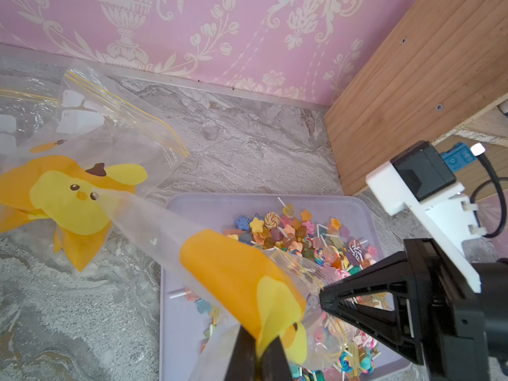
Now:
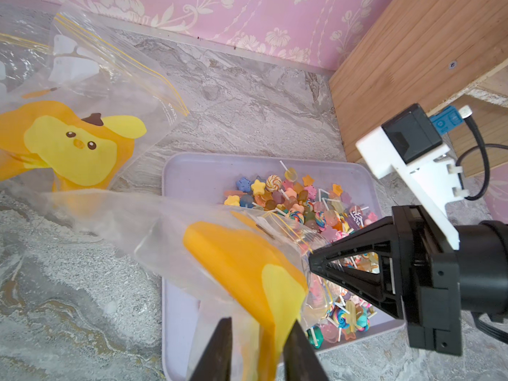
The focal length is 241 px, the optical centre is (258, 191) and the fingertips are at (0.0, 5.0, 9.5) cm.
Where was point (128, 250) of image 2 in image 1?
[126, 295]
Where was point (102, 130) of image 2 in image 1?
[105, 180]
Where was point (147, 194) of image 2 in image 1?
[147, 236]
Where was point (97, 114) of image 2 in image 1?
[101, 164]
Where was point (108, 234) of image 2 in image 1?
[107, 279]
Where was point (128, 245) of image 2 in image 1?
[126, 289]
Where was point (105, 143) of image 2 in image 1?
[107, 192]
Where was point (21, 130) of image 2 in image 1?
[27, 186]
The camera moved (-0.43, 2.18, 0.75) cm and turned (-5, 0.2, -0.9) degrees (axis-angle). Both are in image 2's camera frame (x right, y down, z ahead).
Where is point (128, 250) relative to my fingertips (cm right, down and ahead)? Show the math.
Match in image 1: (126, 295)
Lens distortion: small, but non-square pixels can throw off triangulation
Depth by eye ≈ 28.1 cm
Right of the camera ≈ -15.2 cm
Down from the camera ≈ 6.5 cm
Offset = (right, down, depth) - fingertips = (-15.2, 6.5, 28.1) - (0.0, 5.0, 9.5) = (-15.2, 1.5, 18.6) cm
Would closing now pinch that exact spot? no
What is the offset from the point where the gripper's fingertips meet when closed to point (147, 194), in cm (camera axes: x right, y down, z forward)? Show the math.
Match in image 1: (147, 236)
Lens distortion: small, but non-square pixels can throw off triangulation
Depth by eye ≈ 31.6 cm
Right of the camera = (x - centre x) × depth / focal length = (147 - 258) × 31.6 / 241 = -14.6 cm
Down from the camera = (y - centre y) × depth / focal length = (194 - 191) × 31.6 / 241 = 0.4 cm
Offset = (right, down, depth) - fingertips = (-14.6, 0.4, 31.6) - (0.0, 5.0, 9.5) = (-14.6, -4.6, 22.1) cm
Would closing now pinch that exact spot? no
